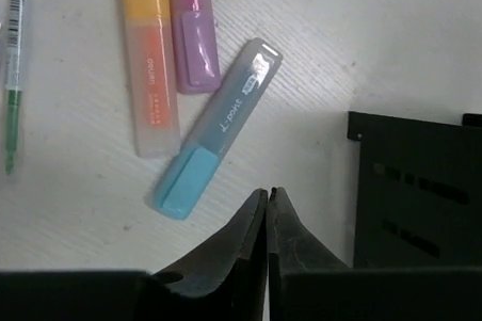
Question: If the blue pen at (x=191, y=171) and the green pen at (x=18, y=21) swapped places, which one would move leftward in the picture, the blue pen at (x=191, y=171) or the green pen at (x=18, y=21)?
Answer: the blue pen

Question: If the green pen at (x=18, y=21) were pushed sideways toward the image's nearest edge, would it go left or right?
Answer: left

